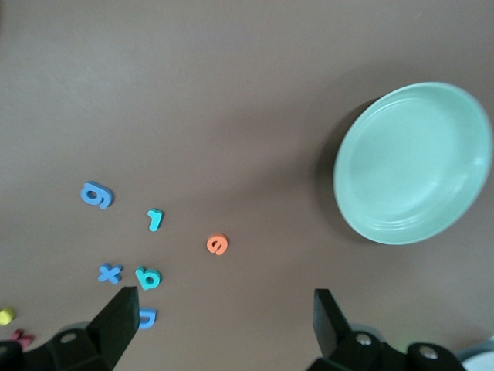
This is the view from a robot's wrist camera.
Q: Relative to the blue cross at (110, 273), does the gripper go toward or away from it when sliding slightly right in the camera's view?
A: away from
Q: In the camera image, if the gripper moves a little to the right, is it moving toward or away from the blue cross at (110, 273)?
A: away from
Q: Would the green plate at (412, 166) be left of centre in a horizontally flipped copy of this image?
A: yes
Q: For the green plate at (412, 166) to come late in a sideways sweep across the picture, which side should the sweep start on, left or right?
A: left
